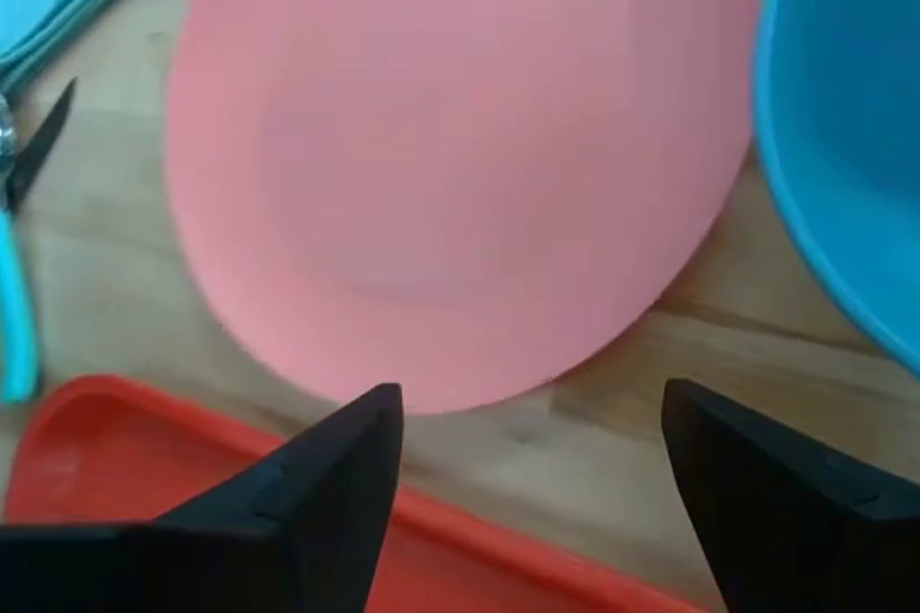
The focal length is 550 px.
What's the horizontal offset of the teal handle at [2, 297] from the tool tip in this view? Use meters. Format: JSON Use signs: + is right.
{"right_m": -0.283}
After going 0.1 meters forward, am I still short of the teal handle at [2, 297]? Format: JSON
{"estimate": true}
